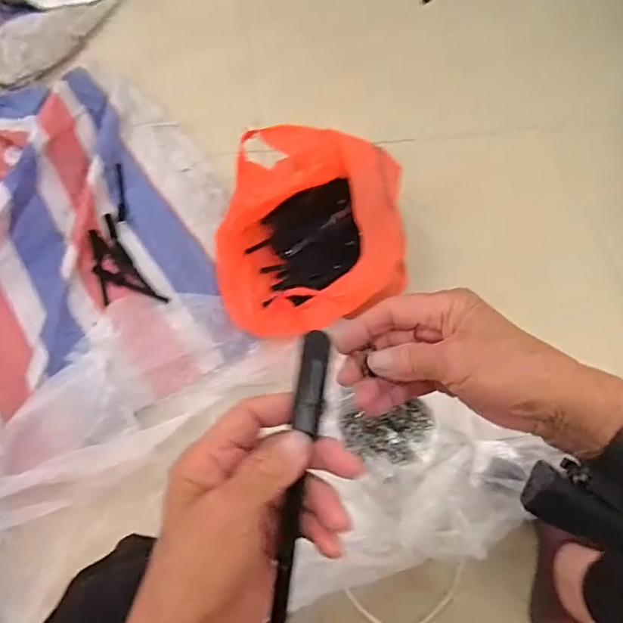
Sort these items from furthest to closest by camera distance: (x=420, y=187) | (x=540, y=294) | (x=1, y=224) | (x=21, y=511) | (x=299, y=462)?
(x=420, y=187), (x=540, y=294), (x=1, y=224), (x=21, y=511), (x=299, y=462)

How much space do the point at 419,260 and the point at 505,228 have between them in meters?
0.190

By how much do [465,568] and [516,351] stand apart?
1.816 ft

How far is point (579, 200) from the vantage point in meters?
0.994

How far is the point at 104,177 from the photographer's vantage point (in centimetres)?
91.2

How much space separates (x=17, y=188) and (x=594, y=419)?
90.1 cm

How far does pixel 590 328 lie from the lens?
945 mm

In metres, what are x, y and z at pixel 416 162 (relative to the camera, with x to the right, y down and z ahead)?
(0.239, -0.338, 1.143)

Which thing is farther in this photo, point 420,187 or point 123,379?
point 420,187

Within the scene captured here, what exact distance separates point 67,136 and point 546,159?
932 millimetres

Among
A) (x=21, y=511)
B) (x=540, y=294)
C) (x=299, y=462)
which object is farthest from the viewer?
(x=540, y=294)

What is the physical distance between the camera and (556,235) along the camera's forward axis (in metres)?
0.999

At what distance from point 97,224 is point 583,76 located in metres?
0.990

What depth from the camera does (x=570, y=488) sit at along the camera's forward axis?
28.9 centimetres

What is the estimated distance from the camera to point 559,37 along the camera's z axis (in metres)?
1.062

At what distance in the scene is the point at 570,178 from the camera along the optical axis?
100.0 centimetres

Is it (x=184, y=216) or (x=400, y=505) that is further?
(x=184, y=216)

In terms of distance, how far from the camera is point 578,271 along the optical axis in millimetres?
967

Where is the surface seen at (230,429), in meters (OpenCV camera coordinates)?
(-0.041, 0.059, 0.253)

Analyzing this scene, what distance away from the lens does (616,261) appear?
948 millimetres

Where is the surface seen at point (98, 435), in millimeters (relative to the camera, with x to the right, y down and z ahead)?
(-300, 175, 707)

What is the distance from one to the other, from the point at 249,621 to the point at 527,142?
1.073m

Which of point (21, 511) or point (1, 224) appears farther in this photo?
point (1, 224)
